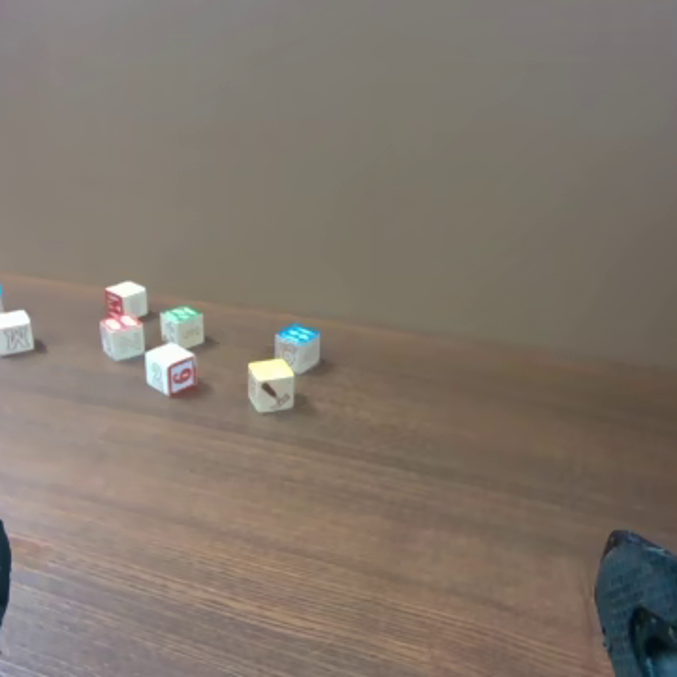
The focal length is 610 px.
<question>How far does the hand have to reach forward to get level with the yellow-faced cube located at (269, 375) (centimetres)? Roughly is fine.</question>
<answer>35 centimetres</answer>
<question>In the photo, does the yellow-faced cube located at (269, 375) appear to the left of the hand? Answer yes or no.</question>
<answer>yes</answer>
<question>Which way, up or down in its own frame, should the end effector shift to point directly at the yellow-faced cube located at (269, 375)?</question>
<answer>down</answer>
